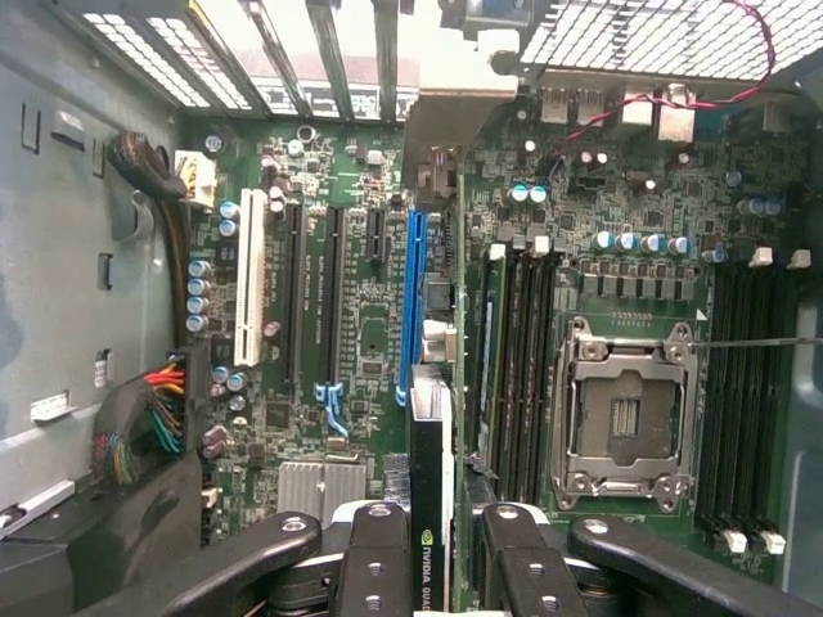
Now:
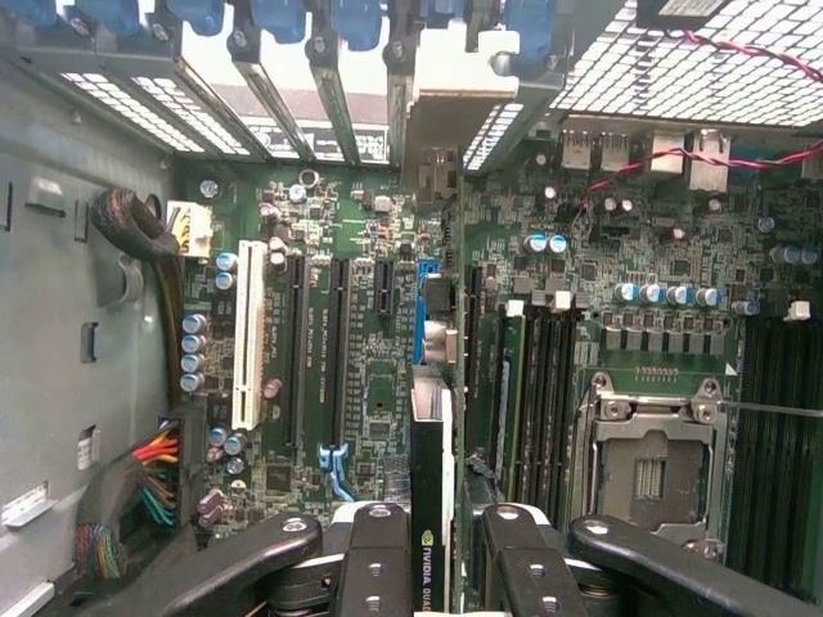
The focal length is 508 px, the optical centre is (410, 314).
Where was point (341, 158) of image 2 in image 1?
[336, 115]
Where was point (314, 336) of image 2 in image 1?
[311, 281]
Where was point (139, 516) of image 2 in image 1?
[149, 443]
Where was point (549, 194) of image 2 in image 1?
[530, 148]
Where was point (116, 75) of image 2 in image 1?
[132, 15]
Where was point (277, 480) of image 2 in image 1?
[276, 416]
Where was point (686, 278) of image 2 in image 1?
[658, 228]
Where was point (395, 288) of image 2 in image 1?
[386, 236]
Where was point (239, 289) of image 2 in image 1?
[241, 234]
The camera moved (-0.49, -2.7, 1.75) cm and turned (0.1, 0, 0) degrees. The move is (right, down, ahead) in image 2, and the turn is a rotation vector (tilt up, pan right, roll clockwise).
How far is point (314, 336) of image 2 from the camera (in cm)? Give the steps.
Same point in image 1: (311, 281)
Lens distortion: small
Without the rotation = (311, 281) rotated by (-0.1, 0, 0) degrees = (311, 282)
Disparity in y = 282 − 336 = -54 px
Pixels from centre = 282 − 314 = -32 px
Depth = (focal length × move down − pixels from centre × move ahead) ÷ disparity = (508 × (-2.7) − (-32) × 1.75) ÷ (-54) = (-1371.6 − (-56)) ÷ (-54) = -1315.6 ÷ (-54) = 24.4 cm
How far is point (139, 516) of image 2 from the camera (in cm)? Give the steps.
Same point in image 1: (149, 443)
Lens distortion: small
Without the rotation = (149, 443) rotated by (-0.1, 0, 0) degrees = (149, 444)
Disparity in y = 444 − 516 = -72 px
Pixels from centre = 444 − 314 = 130 px
Depth = (focal length × move down − pixels from centre × move ahead) ÷ disparity = (508 × (-2.7) − 130 × 1.75) ÷ (-72) = (-1371.6 − 227.5) ÷ (-72) = -1599.1 ÷ (-72) = 22.2 cm
